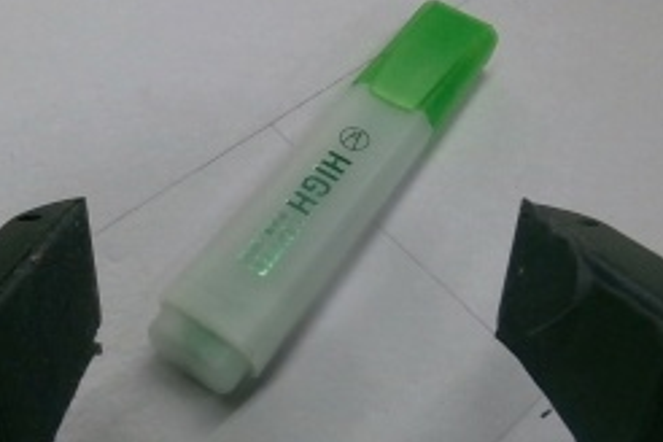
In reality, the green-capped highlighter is 2.2 cm wide.
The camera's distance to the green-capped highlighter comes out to 11.6 cm.
